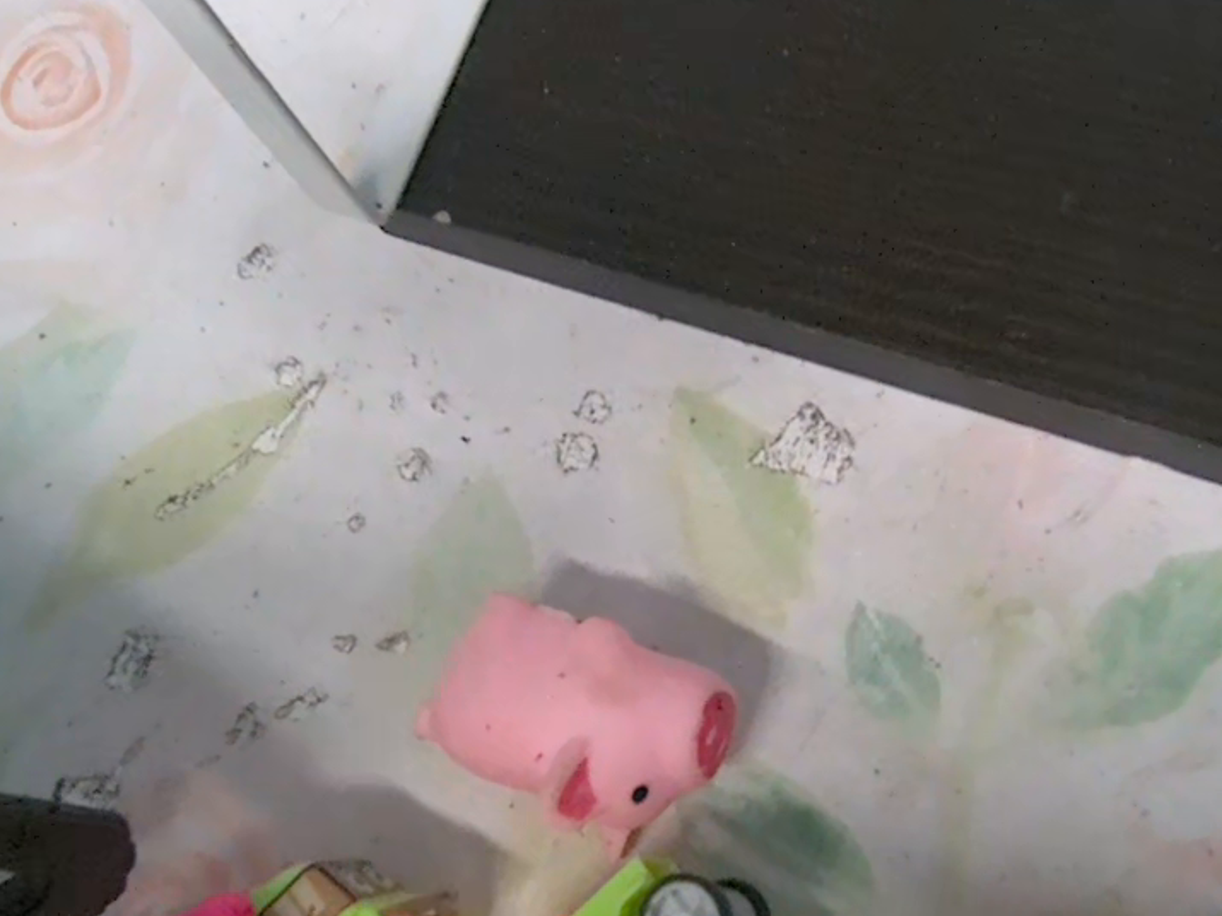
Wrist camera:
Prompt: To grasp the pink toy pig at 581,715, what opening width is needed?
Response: 2.6 cm.

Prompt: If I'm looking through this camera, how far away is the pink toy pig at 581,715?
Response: 17.4 cm.

